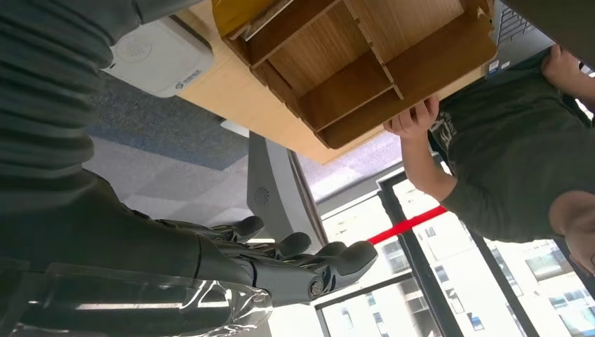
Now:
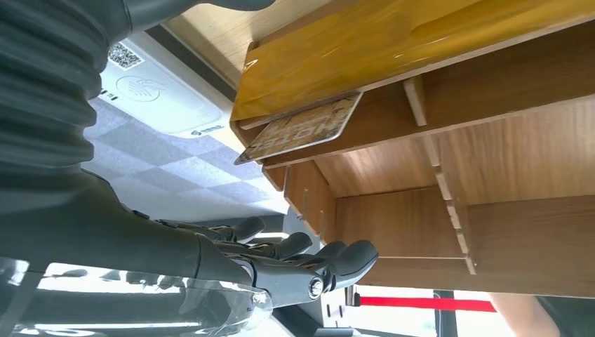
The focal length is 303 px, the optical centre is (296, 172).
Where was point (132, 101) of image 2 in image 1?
[127, 64]
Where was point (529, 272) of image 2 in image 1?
[429, 79]
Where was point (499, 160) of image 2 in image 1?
[389, 20]
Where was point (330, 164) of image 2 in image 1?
[289, 69]
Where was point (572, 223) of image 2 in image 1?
[439, 43]
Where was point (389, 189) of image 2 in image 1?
[333, 74]
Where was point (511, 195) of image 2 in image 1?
[405, 44]
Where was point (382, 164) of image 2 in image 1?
[322, 54]
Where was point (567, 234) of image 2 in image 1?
[439, 50]
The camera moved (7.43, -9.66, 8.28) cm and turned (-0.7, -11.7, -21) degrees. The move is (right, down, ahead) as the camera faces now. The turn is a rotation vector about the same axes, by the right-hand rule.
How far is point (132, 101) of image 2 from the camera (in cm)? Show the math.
Match in image 1: (127, 64)
Lens distortion: small
Without the rotation = (127, 64) rotated by (0.7, 11.7, 21) degrees = (244, 29)
Disparity in x = 244 − 132 = 112 px
Pixels from centre = 244 − 296 = -52 px
Depth = (focal length × move right − pixels from centre × move ahead) / disparity = (303 × 7.43 − (-52) × 8.28) / 112 = (2251.29 − (-430.56)) / 112 = 2681.85 / 112 = 23.9 cm
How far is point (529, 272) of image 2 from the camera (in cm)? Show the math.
Match in image 1: (429, 79)
Lens distortion: small
Without the rotation = (429, 79) rotated by (0.7, 11.7, 21) degrees = (541, 136)
Disparity in y = 136 − 272 = -136 px
Pixels from centre = 136 − 172 = -36 px
Depth = (focal length × move down − pixels from centre × move ahead) / disparity = (303 × (-9.66) − (-36) × 8.28) / (-136) = (-2926.98 − (-298.08)) / (-136) = -2628.9 / (-136) = 19.3 cm
